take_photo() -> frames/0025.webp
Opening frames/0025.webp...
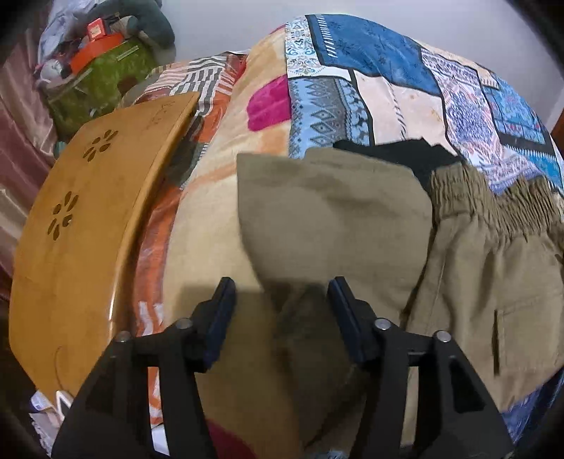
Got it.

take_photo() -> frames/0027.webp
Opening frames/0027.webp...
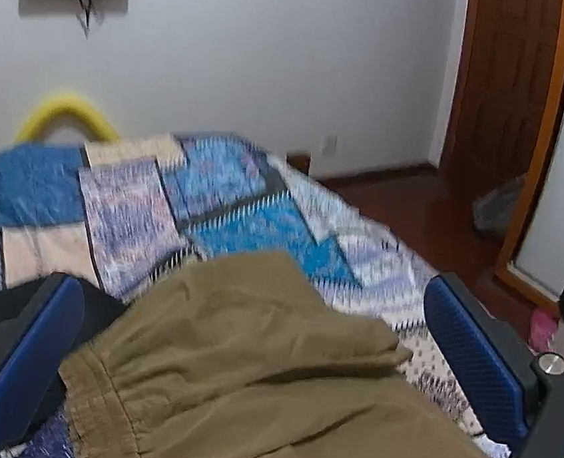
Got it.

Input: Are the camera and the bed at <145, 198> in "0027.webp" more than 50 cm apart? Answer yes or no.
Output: Yes.
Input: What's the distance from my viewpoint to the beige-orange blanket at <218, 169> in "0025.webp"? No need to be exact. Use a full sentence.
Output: In camera coordinates, the beige-orange blanket at <218, 169> in "0025.webp" has a depth of 18 cm.
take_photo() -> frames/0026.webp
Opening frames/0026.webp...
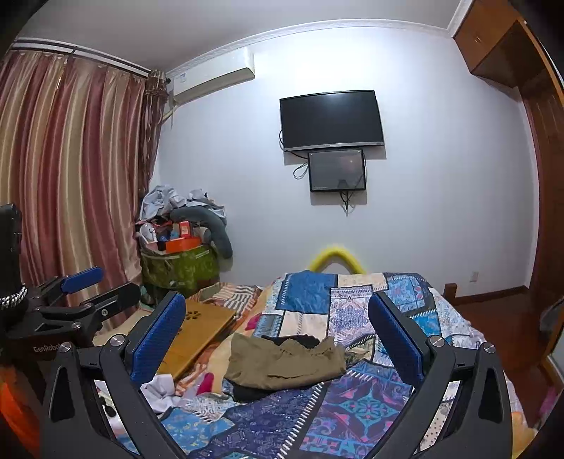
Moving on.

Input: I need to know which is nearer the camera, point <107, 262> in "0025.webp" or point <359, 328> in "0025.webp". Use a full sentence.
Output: Measured from the camera, the closer of point <107, 262> in "0025.webp" and point <359, 328> in "0025.webp" is point <359, 328> in "0025.webp".
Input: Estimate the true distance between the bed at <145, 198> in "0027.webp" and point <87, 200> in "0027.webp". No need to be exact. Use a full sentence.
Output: Between the bed at <145, 198> in "0027.webp" and point <87, 200> in "0027.webp", the distance is 12 cm.
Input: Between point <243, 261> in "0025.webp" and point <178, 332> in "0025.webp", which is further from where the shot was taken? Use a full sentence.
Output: Checking point <178, 332> in "0025.webp" against point <243, 261> in "0025.webp", the farther from the camera turns out to be point <243, 261> in "0025.webp".
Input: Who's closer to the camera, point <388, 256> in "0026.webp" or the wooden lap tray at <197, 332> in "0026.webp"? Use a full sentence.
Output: Of point <388, 256> in "0026.webp" and the wooden lap tray at <197, 332> in "0026.webp", the one in front from the camera's view is the wooden lap tray at <197, 332> in "0026.webp".
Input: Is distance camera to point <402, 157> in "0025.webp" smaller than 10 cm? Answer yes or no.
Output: No.
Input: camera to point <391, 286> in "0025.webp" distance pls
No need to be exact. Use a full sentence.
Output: The camera sees point <391, 286> in "0025.webp" at a depth of 11 cm.
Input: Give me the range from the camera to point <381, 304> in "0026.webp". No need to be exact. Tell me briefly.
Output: Measured from the camera, point <381, 304> in "0026.webp" is 10 cm away.
